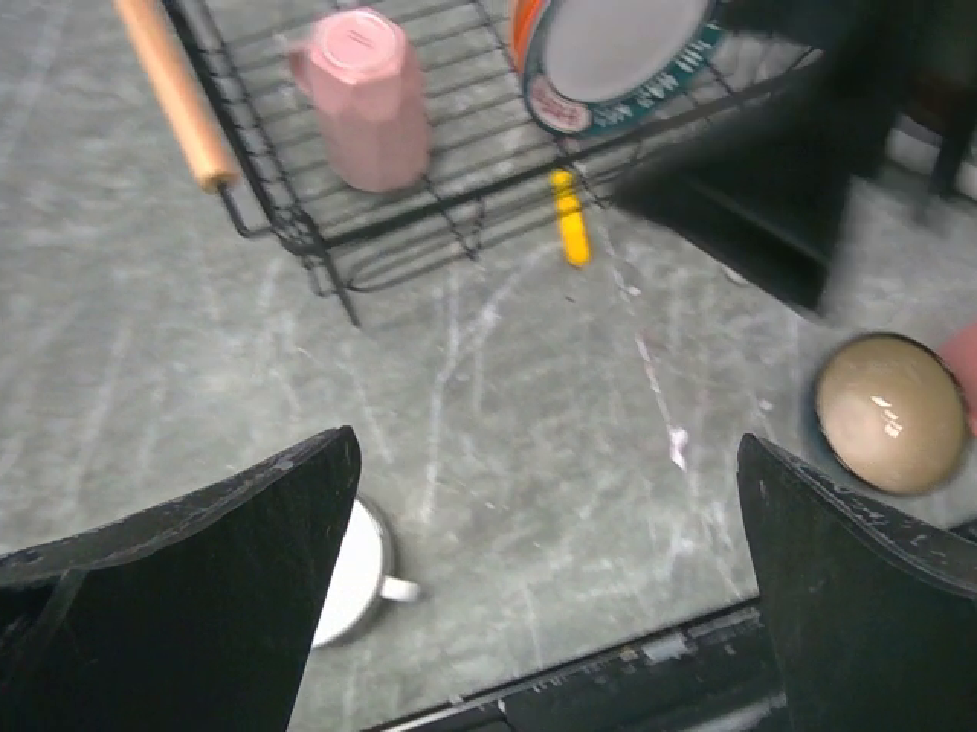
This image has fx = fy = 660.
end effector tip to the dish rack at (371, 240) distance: 42 cm
